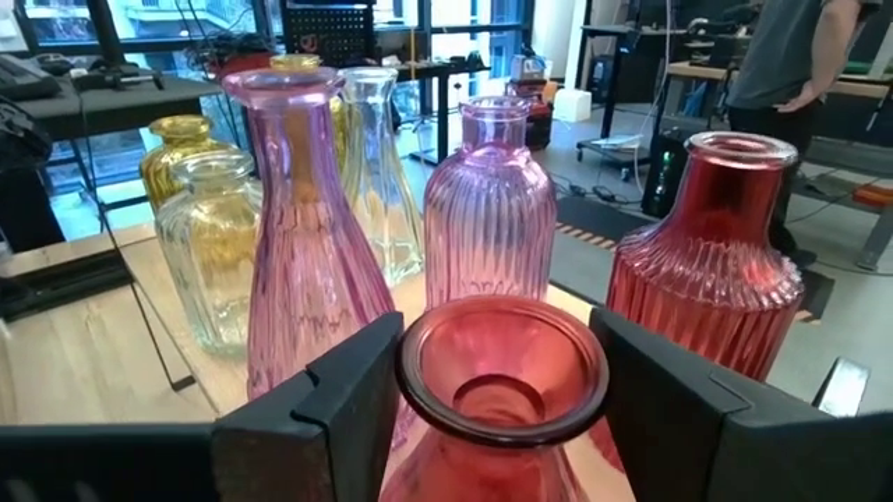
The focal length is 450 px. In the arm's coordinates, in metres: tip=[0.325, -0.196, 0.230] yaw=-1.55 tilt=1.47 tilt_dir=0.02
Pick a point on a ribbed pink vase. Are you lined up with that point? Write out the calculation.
Ribbed pink vase: at (321, 294)
Spot straight below the gripper: (499, 328)
Error right in the image ~ -0.056 m
Error up in the image ~ 0.038 m
Image right, in the arm's axes = (cos(yaw), sin(yaw)) = (cos(-1.55), sin(-1.55)) = (0.021, -1.000)
Image up, in the arm's axes = (-sin(yaw), cos(yaw)) = (1.000, 0.021)
Move = error right * image right + error up * image up = -0.056 * (0.021, -1.000) + 0.038 * (1.000, 0.021) = (0.037, 0.057) m
New position = tip + move = (0.325, -0.196) + (0.037, 0.057) = (0.362, -0.139) m
Distance to move = sqrt(0.037**2 + 0.057**2) = 0.068 m
Lined up (within 0.02 m)? 0.068 >= 0.02, so no
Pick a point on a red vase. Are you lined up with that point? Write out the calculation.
Red vase: at (500, 361)
Spot straight below the gripper: (499, 328)
Error right in the image ~ -0.001 m
Error up in the image ~ -0.010 m
Image right, in the arm's axes = (cos(yaw), sin(yaw)) = (cos(-1.55), sin(-1.55)) = (0.021, -1.000)
Image up, in the arm's axes = (-sin(yaw), cos(yaw)) = (1.000, 0.021)
Move = error right * image right + error up * image up = -0.001 * (0.021, -1.000) + (-0.010) * (1.000, 0.021) = (-0.010, 0.001) m
New position = tip + move = (0.325, -0.196) + (-0.010, 0.001) = (0.315, -0.195) m
Distance to move = sqrt((-0.010)**2 + 0.001**2) = 0.010 m
Lined up (within 0.02 m)? 0.010 < 0.02, so yes
